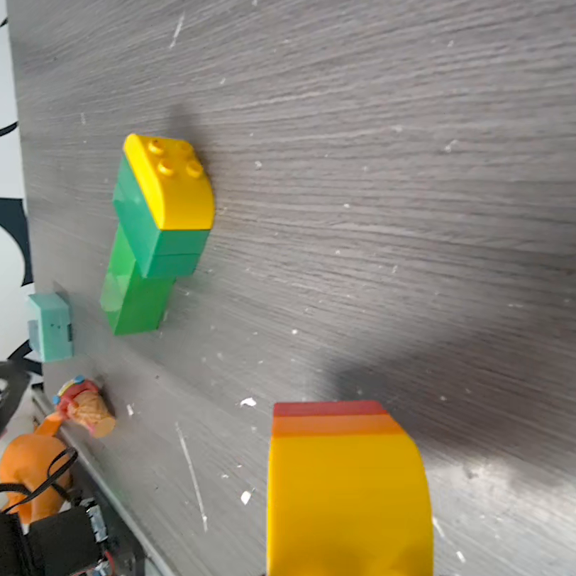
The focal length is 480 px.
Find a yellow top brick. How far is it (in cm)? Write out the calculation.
Position in the image: (171, 175)
Edges: (142, 193), (202, 167)
Size in pixels = √((202 - 142)² + (193 - 167)²) = 65 px
Physical size ≈ 3.6 cm
Depth = focal length · physical size / size in pixels = 480 · 3.6 / 65 = 26.6 cm
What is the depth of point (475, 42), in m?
0.155
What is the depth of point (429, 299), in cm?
18.1
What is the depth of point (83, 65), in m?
0.418
